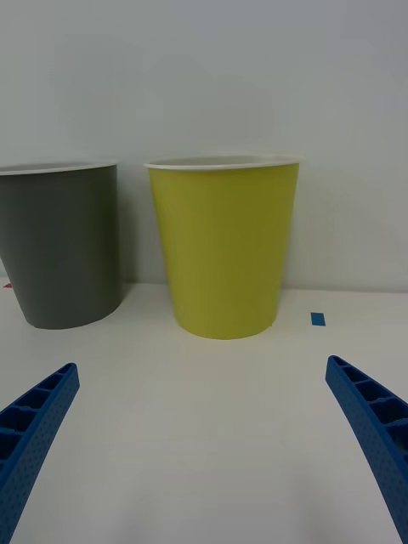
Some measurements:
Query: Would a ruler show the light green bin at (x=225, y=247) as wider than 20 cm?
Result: No.
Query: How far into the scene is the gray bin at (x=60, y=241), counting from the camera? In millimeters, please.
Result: Maybe 449 mm.
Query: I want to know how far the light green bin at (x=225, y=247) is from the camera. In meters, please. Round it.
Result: I'd estimate 0.40 m.
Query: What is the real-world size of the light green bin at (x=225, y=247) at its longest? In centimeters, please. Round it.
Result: I'd put the light green bin at (x=225, y=247) at 29 cm.
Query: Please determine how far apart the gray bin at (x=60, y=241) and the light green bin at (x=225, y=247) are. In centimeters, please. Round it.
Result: Estimated: 22 cm.
